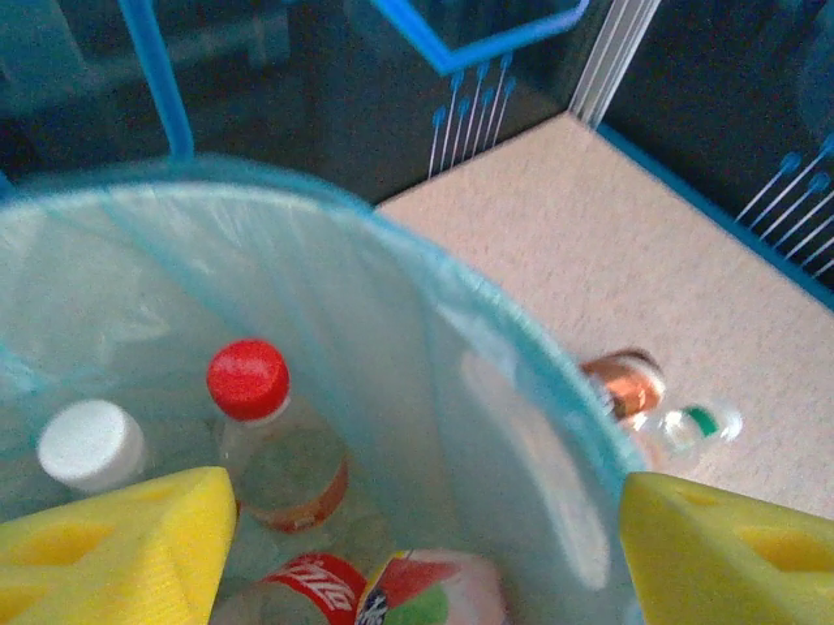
Operator: If you widened the canvas to add room next to the red-capped bottle at pixel (269, 436) on the side away from the pink bottle at pixel (456, 593), which edge would you extend, right or left?
Robot: left
Operator: In a swap of the white-capped bottle at pixel (89, 444) and the red-capped bottle at pixel (269, 436), is the white-capped bottle at pixel (89, 444)'s trip across the image toward the left or right?
Robot: right
Operator: Which of the image's two halves, right or left, should you print if you want the white-capped bottle at pixel (89, 444) out of the print?
Robot: right
